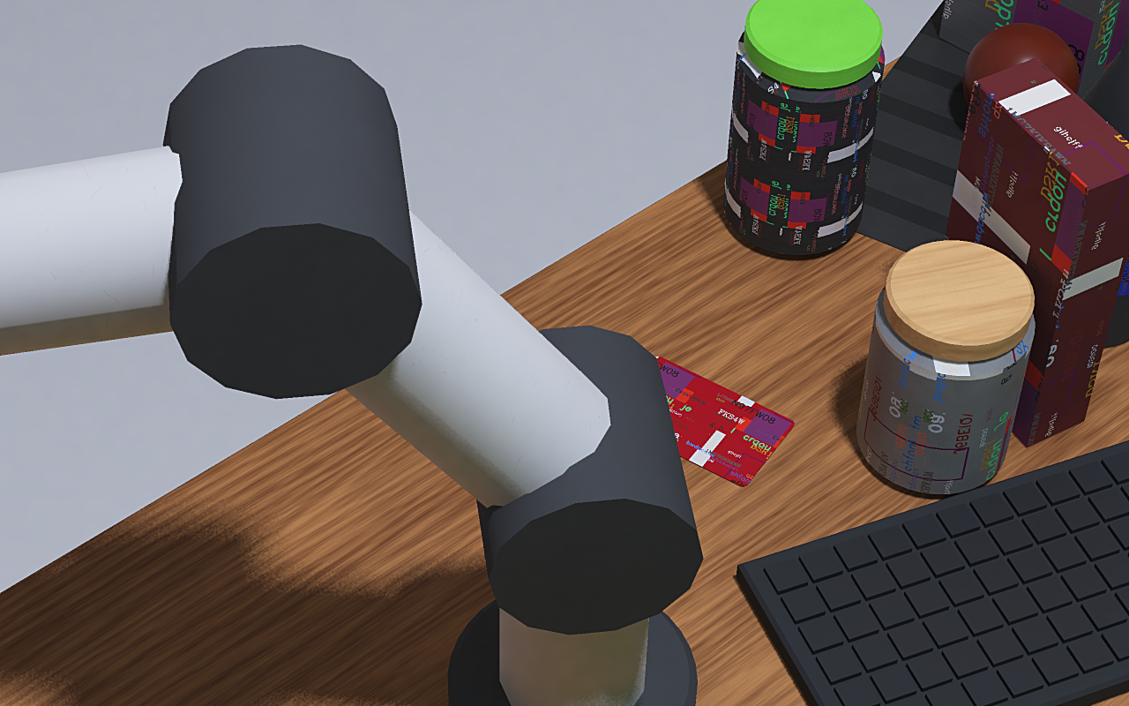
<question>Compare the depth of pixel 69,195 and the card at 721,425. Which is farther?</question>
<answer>card at 721,425</answer>
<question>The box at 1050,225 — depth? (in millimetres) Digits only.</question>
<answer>1150</answer>
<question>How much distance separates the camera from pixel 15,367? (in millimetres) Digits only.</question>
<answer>2358</answer>
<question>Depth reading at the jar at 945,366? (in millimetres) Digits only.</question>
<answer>1150</answer>
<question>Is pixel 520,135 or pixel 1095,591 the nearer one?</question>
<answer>pixel 1095,591</answer>
